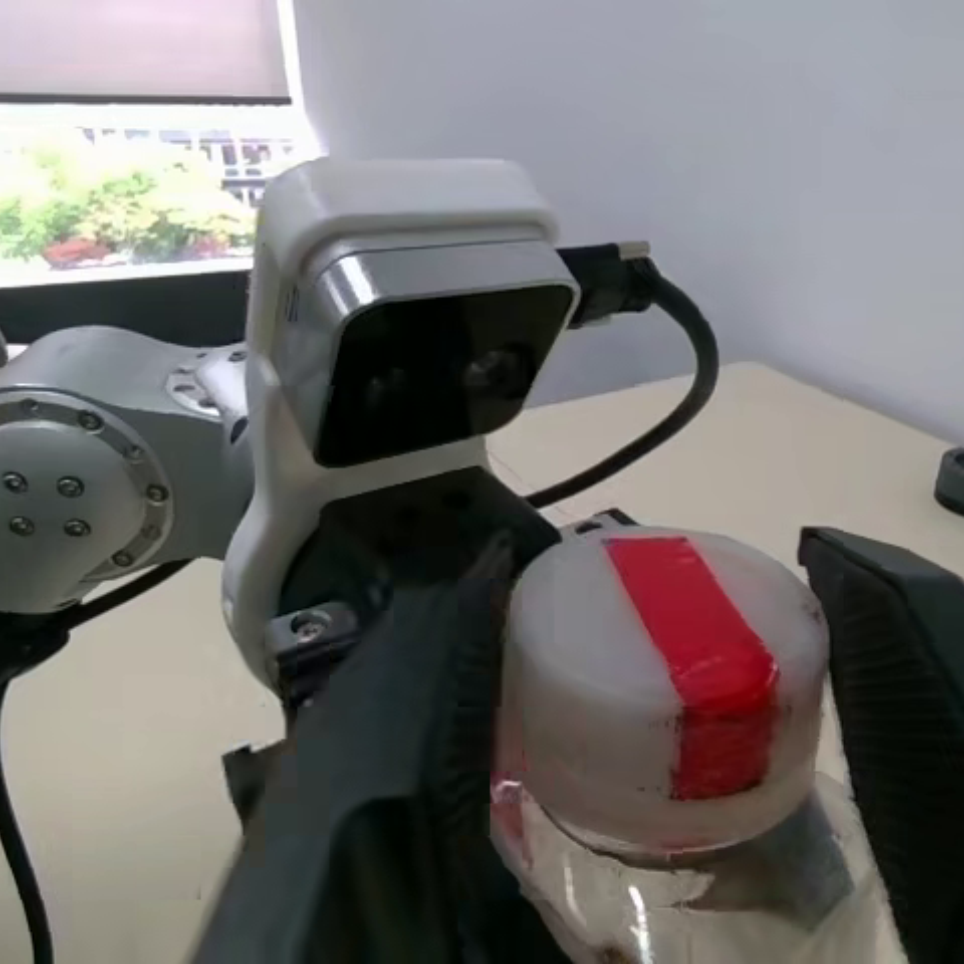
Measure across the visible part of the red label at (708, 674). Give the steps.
Actual span ≈ 3.2 cm
Edge pixels: (672, 537), (740, 790)
Span in pixels = √((740 - 672)² + (790 - 537)²) = 262 px
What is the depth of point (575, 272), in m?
0.144
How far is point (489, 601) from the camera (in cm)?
8.3
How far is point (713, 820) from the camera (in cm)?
8.5
